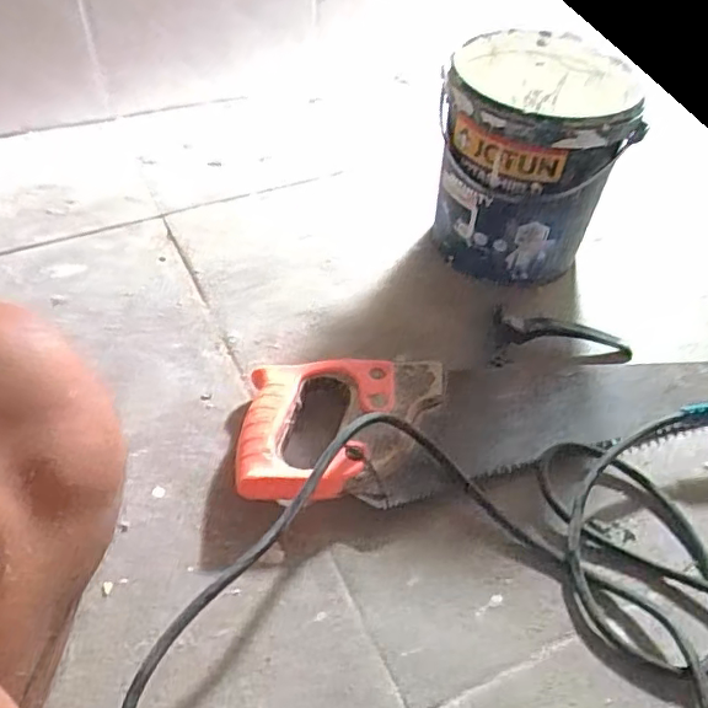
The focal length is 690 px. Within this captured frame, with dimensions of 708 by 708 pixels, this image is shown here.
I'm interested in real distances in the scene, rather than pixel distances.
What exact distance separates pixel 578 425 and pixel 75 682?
379 millimetres

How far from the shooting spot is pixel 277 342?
58.1 cm

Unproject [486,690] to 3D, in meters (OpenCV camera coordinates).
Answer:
(0.077, 0.196, 0.404)

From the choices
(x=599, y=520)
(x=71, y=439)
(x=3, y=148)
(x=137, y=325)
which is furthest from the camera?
(x=3, y=148)

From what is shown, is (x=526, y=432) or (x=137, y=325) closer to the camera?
(x=526, y=432)

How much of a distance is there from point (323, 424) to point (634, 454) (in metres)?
0.23

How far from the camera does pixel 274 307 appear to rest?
0.61m

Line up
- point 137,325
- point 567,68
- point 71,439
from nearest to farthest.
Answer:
point 71,439 → point 137,325 → point 567,68

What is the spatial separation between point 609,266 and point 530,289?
13.1 cm

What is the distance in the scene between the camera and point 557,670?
1.357ft

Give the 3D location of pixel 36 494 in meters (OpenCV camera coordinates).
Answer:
(-0.139, 0.062, 0.305)

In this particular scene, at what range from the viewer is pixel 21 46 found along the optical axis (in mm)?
766

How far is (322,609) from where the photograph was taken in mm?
430

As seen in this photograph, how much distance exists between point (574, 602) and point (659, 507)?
10.6 centimetres

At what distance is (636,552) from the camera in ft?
1.53

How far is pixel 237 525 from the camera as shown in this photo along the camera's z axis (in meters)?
0.46

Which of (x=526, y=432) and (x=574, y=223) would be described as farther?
(x=574, y=223)

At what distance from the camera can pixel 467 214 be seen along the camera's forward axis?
2.004 feet

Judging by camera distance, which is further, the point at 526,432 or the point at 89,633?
the point at 526,432

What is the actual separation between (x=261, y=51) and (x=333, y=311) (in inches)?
19.02

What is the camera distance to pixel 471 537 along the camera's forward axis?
1.529 ft

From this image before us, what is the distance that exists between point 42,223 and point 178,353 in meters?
0.23

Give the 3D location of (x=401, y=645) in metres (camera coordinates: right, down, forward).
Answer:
(0.028, 0.176, 0.418)
